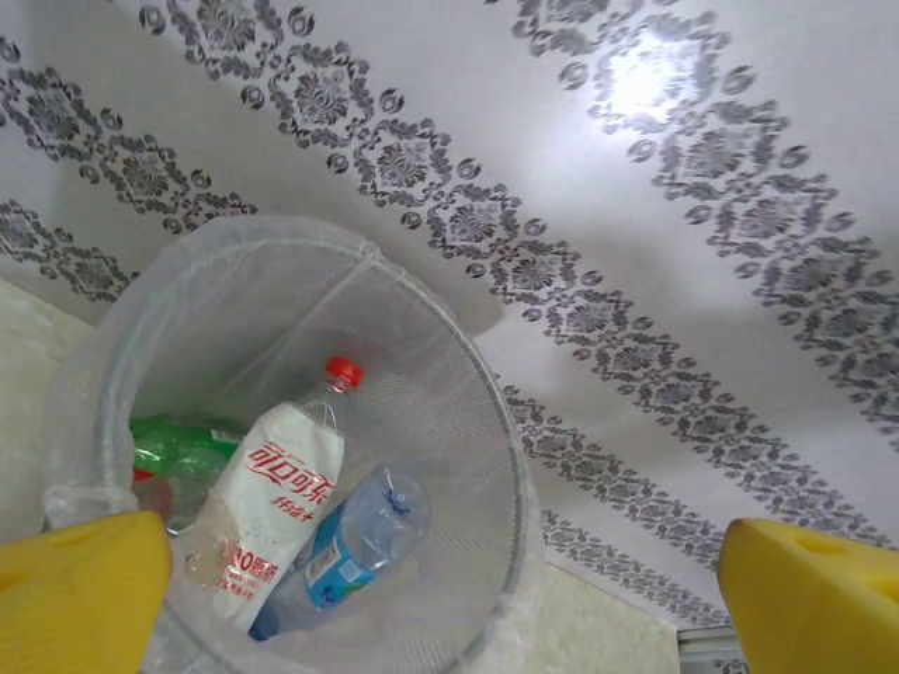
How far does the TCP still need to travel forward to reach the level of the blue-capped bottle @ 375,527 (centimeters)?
21.3 centimeters.
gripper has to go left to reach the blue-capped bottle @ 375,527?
Yes.
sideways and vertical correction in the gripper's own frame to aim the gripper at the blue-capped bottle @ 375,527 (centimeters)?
4.6 centimeters left / 20.7 centimeters down.
